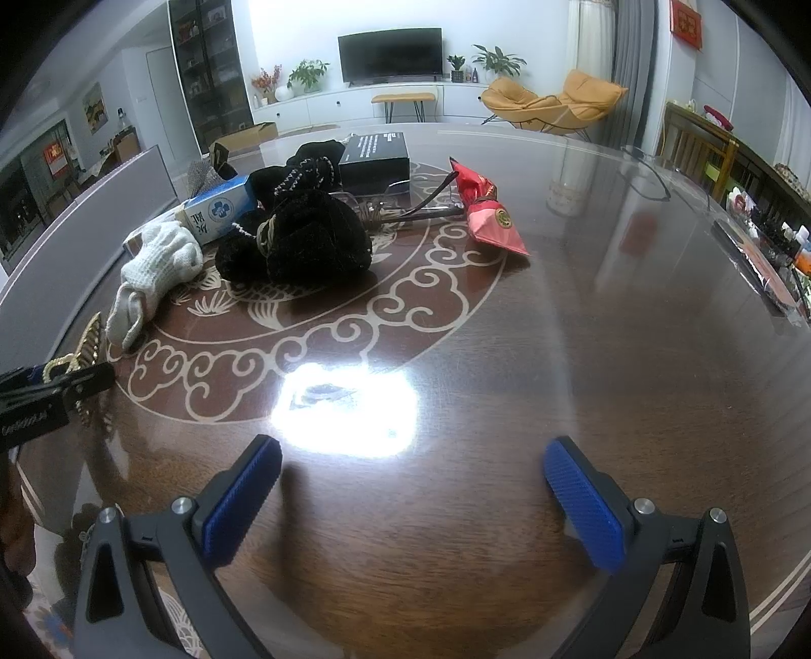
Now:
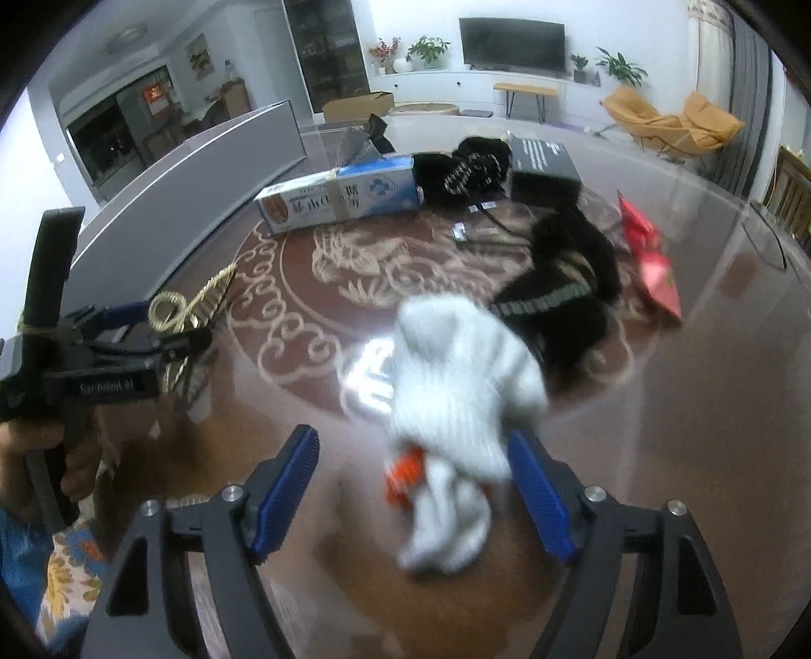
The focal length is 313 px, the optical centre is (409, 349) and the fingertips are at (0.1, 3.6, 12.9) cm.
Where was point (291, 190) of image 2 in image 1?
[148, 229]
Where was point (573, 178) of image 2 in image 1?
[399, 156]
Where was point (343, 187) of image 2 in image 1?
[191, 216]
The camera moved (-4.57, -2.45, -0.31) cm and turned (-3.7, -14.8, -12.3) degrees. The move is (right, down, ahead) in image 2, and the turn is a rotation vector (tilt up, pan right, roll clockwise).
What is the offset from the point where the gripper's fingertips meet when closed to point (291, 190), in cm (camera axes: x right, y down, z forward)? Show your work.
In image 1: (148, 229)
Lens distortion: too large to triangulate
Depth ≈ 23.7 cm
Right of the camera ≈ -10.5 cm
Down from the camera ≈ -14.1 cm
Offset = (right, down, depth) − fingertips = (-10.5, -14.1, 23.7) − (0.1, 3.6, 12.9) = (-10.6, -17.7, 10.8) cm
Between the fingers? no
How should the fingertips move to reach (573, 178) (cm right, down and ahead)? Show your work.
In image 1: (399, 156)
Lens distortion: too large to triangulate
Depth ≈ 18.0 cm
Right of the camera ≈ 11.9 cm
Down from the camera ≈ -12.5 cm
Offset = (right, down, depth) − fingertips = (11.9, -12.5, 18.0) − (0.1, 3.6, 12.9) = (11.8, -16.1, 5.1) cm
Between the fingers? no
